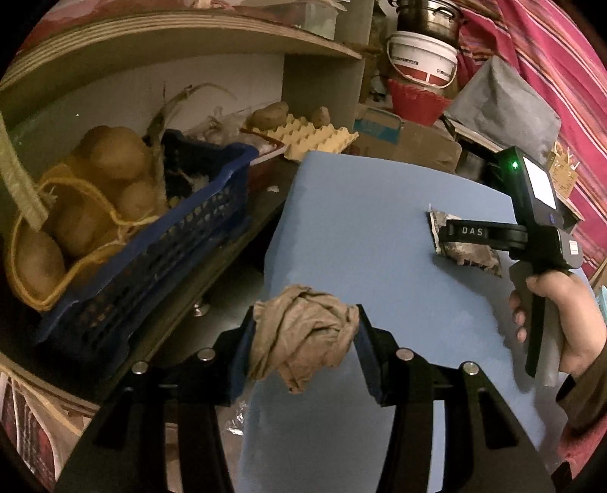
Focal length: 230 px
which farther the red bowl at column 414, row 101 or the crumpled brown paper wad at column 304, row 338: the red bowl
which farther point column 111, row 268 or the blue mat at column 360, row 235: the blue mat at column 360, row 235
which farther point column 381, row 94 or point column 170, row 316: point column 381, row 94
